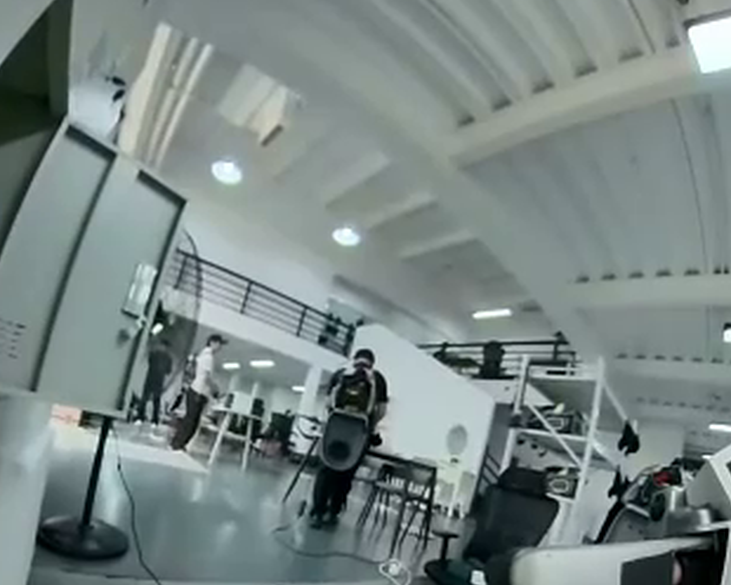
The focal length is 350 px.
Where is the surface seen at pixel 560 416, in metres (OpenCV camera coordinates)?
(1.445, 0.792, 2.471)

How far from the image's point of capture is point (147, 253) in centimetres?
54.6

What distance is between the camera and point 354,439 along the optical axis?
241.7cm

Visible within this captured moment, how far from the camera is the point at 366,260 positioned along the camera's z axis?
6327 millimetres

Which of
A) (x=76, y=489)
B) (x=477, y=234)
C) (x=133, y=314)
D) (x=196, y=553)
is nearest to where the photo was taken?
(x=133, y=314)

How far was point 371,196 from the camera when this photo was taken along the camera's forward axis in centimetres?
574.5

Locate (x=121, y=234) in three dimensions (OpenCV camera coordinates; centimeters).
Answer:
(-37.6, -11.7, 50.4)

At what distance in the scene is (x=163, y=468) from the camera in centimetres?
250.6

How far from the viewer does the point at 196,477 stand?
8.458ft

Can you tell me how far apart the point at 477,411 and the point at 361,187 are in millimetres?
3928

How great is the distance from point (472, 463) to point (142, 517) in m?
5.289

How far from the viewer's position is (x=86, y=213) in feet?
1.481

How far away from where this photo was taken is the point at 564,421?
2425 millimetres

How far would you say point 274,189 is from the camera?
18.734ft

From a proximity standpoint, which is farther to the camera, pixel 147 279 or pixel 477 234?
pixel 477 234

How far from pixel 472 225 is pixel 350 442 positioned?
68.85 inches

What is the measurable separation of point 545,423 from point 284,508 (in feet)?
7.065

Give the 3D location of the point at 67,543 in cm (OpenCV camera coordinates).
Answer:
(-110.8, 89.7, 79.4)

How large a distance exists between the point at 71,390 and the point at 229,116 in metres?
5.323

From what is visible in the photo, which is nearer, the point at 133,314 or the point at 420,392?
the point at 133,314

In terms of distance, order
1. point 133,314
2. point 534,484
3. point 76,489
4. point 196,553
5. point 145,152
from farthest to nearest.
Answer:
point 145,152
point 534,484
point 76,489
point 196,553
point 133,314

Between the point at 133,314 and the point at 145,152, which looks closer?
the point at 133,314

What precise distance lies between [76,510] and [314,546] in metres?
1.488
